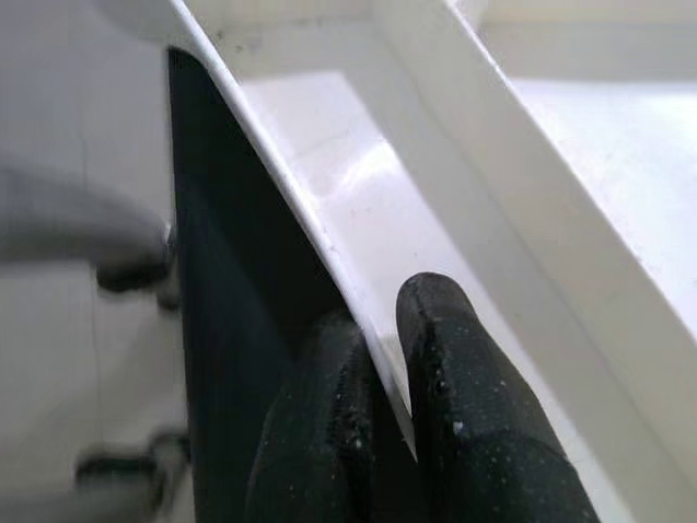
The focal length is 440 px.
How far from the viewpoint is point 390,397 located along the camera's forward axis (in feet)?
0.302

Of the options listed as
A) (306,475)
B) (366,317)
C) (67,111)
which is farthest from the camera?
(67,111)

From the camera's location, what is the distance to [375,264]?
14.1cm

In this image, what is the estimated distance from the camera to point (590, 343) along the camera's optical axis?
0.475 feet

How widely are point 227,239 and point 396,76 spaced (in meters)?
0.097

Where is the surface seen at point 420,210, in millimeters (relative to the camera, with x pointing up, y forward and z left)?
(17, 153, -25)

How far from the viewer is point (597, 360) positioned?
0.143 meters

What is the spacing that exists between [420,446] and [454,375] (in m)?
0.013

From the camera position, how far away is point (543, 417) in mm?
62

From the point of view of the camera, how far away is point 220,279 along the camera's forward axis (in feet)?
0.437

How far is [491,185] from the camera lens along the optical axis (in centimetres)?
15.9

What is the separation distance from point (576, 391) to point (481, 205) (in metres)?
0.068

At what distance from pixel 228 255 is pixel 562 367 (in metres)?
0.110

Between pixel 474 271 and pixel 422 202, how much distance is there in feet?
0.097

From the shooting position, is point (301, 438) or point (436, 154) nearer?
point (301, 438)

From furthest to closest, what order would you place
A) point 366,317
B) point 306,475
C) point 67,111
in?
point 67,111
point 366,317
point 306,475

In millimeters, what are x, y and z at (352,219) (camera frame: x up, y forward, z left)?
(14, 147, -1)

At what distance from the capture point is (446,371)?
65 millimetres

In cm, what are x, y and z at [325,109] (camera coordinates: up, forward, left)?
(5.7, 16.7, 0.9)

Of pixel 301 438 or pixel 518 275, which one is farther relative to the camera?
pixel 518 275

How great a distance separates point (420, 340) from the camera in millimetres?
74

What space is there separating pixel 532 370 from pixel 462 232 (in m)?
0.049

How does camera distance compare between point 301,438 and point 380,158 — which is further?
point 380,158
